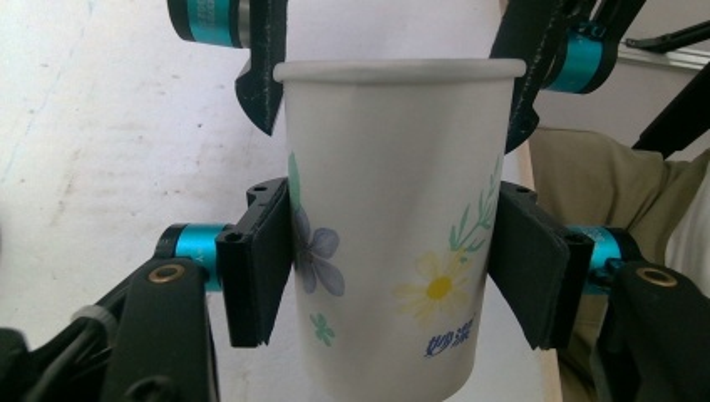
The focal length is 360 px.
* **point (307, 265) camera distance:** 8.2 centimetres
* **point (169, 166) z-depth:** 21.3 centimetres
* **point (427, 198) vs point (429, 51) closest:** point (427, 198)
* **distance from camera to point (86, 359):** 5.9 centimetres
